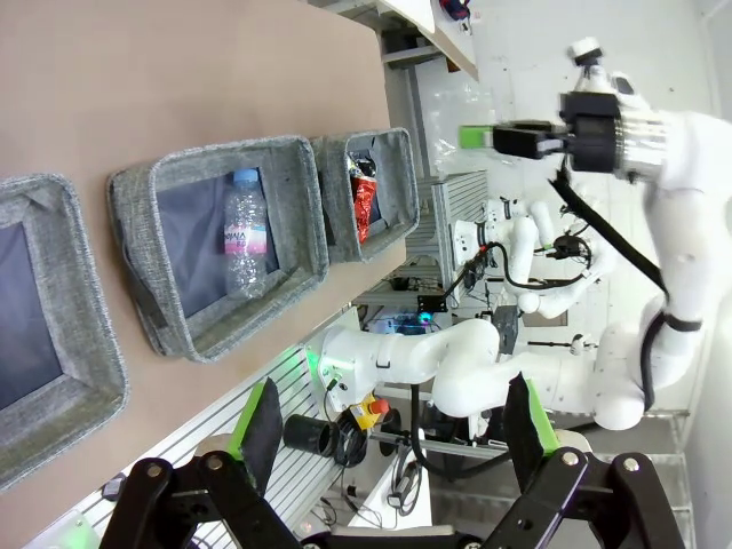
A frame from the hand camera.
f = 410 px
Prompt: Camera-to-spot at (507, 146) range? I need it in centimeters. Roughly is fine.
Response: 39 cm

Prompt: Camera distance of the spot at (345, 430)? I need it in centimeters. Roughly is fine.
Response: 102 cm

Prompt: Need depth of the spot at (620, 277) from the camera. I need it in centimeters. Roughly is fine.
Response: 293 cm

